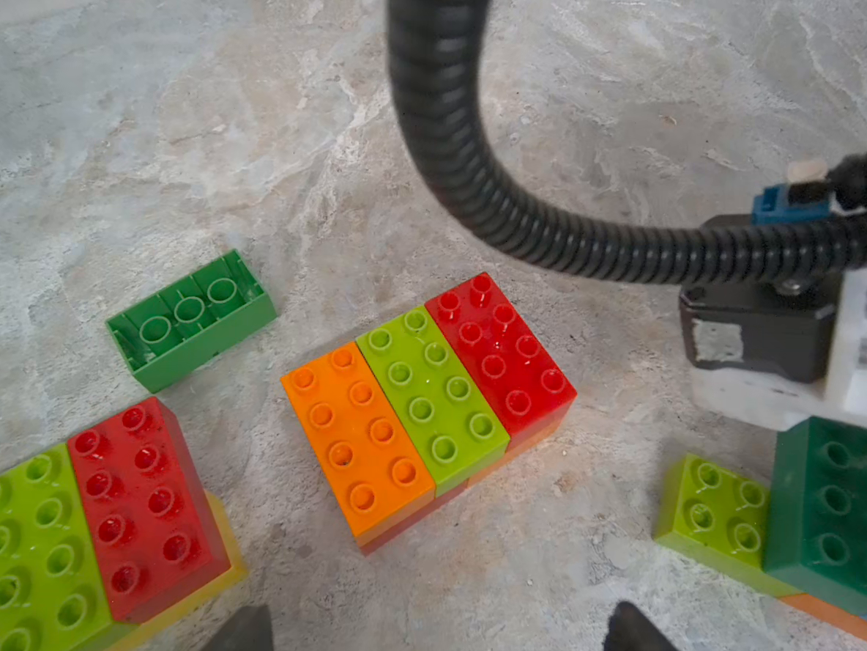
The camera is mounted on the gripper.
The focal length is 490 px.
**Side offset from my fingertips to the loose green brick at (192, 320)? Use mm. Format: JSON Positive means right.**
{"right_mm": -107}

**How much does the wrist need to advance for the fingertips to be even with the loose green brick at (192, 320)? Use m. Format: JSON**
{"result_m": 0.133}

